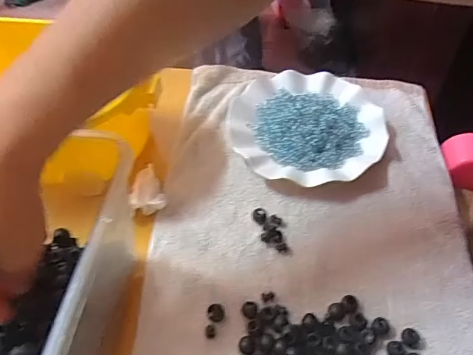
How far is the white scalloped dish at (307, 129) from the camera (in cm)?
48.9
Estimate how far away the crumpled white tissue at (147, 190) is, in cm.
42.0
